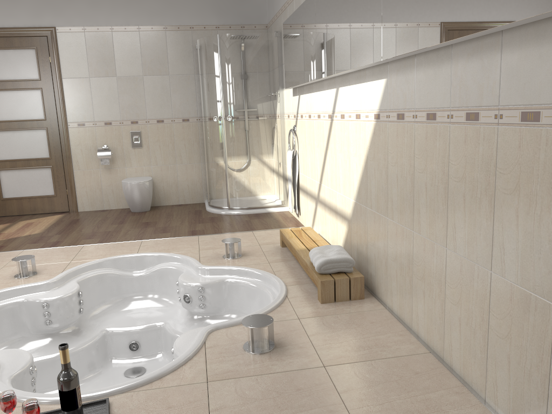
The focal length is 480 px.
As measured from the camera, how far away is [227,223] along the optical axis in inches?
191

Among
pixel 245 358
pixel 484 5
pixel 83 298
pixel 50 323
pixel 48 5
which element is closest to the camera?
pixel 484 5

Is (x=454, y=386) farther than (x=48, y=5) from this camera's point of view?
No

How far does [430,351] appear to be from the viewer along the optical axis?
84.3 inches

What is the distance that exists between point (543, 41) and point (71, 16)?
17.6 feet

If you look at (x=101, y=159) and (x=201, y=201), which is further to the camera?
(x=201, y=201)

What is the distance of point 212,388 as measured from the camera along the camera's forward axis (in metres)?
1.92

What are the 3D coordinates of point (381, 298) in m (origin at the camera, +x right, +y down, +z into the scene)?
(0.60, 0.52, 2.73)

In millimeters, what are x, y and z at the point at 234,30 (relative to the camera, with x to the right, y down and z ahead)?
(-495, -2119, 5738)

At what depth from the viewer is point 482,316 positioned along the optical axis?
1745mm

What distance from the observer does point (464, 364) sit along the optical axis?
189 centimetres

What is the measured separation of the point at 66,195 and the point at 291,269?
3.63 meters

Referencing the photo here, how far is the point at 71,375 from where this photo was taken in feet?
5.49

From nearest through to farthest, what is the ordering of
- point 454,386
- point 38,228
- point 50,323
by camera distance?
point 454,386 < point 50,323 < point 38,228

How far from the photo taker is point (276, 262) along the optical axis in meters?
3.51

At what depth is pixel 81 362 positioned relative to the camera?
10.5ft

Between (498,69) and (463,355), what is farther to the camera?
(463,355)

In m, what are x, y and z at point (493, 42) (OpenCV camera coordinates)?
(0.71, -0.54, 1.57)

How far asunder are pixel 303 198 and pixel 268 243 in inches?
27.7

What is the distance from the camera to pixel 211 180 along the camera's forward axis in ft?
17.8

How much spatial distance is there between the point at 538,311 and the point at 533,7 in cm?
87

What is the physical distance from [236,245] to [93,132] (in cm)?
298

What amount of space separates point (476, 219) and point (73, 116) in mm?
5075
